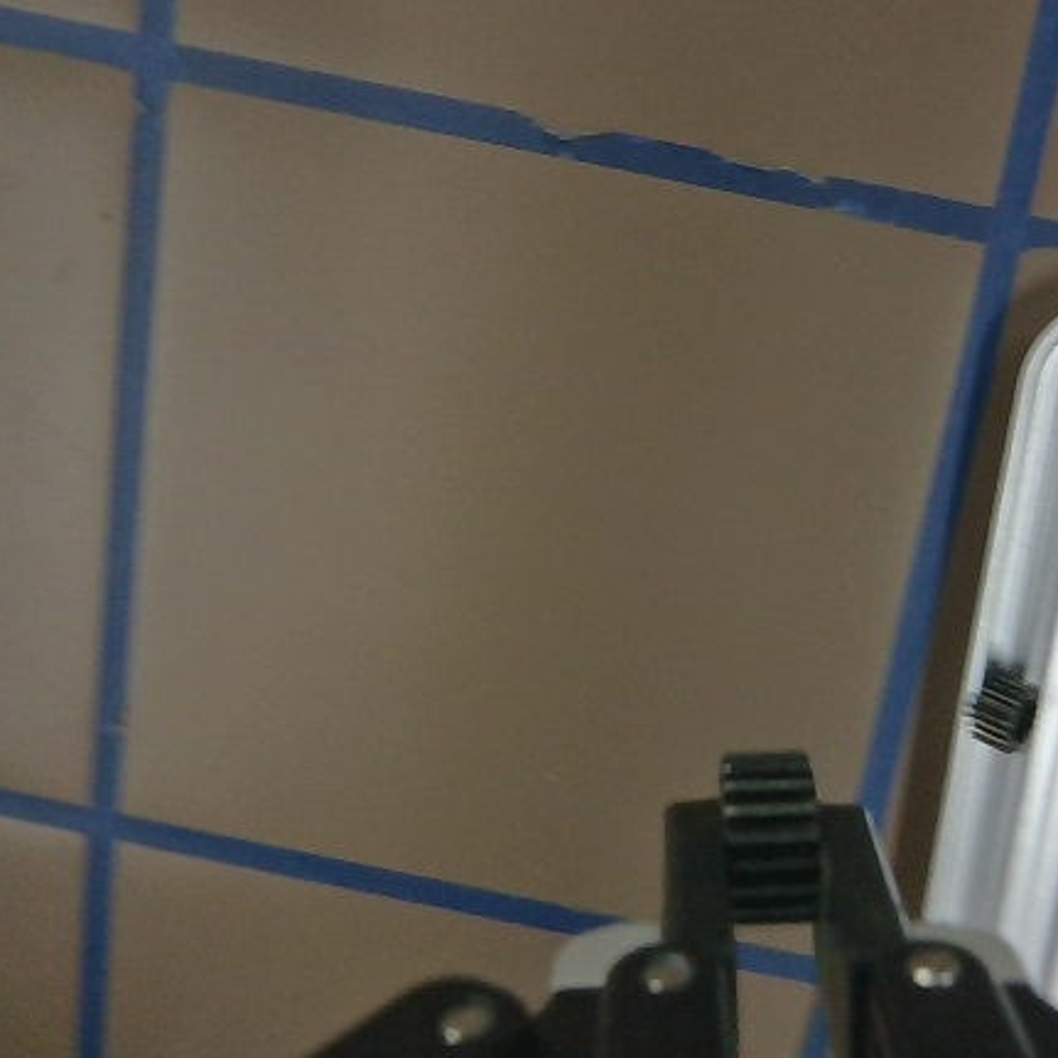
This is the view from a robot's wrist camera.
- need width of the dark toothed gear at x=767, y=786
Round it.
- About 1 cm
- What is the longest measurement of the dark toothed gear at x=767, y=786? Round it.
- About 2 cm
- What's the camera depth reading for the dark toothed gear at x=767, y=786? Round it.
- About 15 cm
